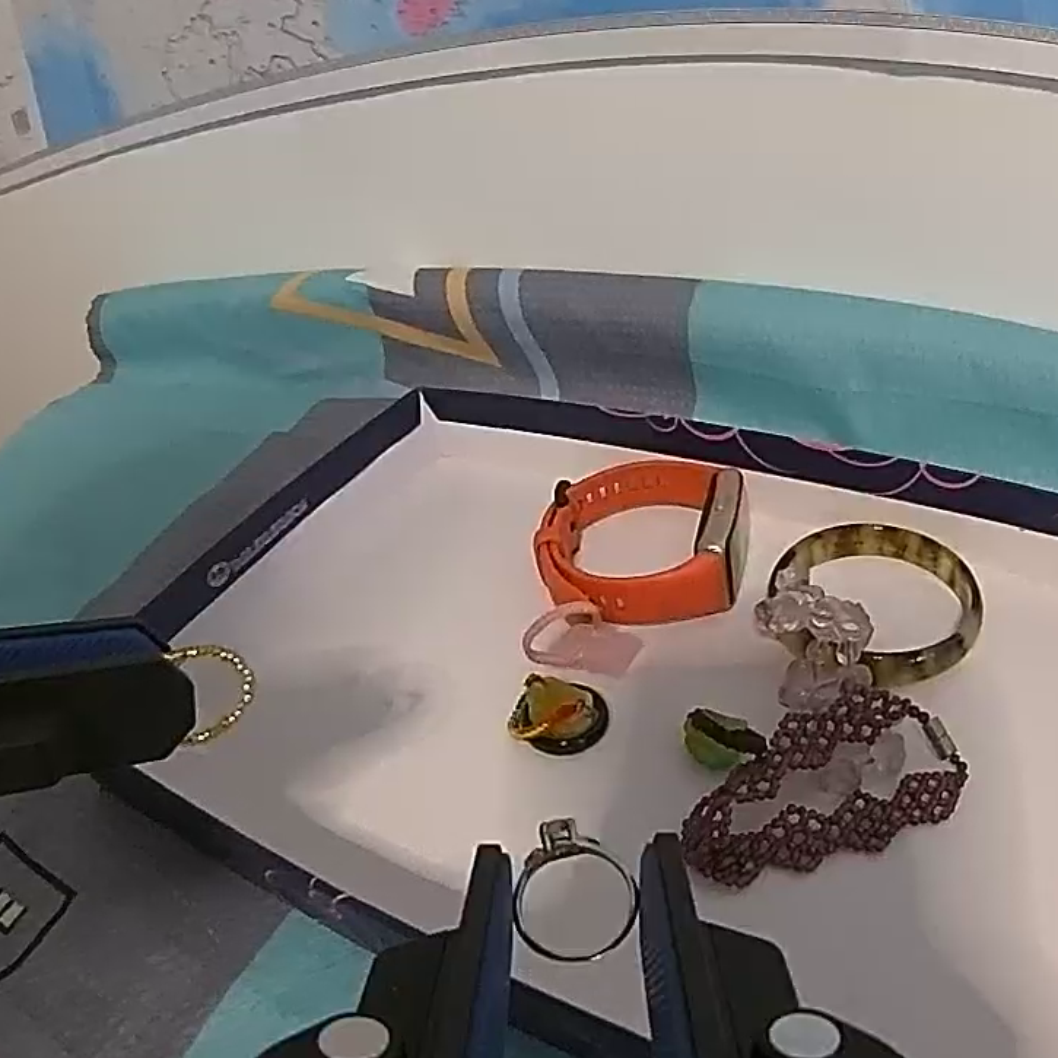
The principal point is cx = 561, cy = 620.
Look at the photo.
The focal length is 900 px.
With the camera at the origin and axes x forward, y right, z down, what are the coordinates of the orange watch in centimetres?
Answer:
(24.3, 3.5, -1.8)
